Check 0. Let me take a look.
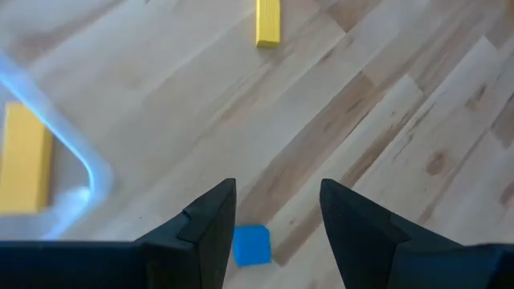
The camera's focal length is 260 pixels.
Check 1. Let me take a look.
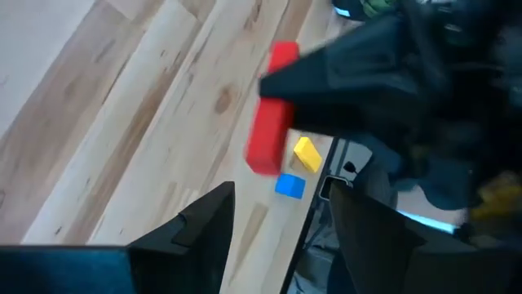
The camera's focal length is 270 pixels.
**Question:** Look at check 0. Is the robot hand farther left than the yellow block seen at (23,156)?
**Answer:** No

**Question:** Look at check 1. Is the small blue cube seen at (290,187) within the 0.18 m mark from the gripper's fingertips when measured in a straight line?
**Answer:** No

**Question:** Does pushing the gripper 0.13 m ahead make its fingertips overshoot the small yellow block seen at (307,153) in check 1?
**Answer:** No

